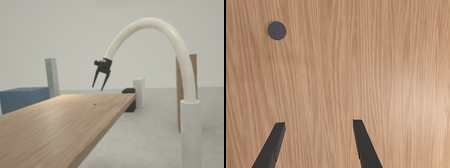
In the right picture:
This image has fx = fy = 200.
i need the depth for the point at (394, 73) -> Around 27.6 cm.
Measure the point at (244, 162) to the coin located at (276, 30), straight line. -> Roughly 14.8 cm in a straight line.
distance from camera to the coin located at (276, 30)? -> The coin located at (276, 30) sits about 20.2 cm away.
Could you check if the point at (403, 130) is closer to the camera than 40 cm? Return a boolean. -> true
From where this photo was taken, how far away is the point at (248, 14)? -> Somewhere near 19.0 cm.
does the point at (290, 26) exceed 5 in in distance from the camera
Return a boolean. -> true
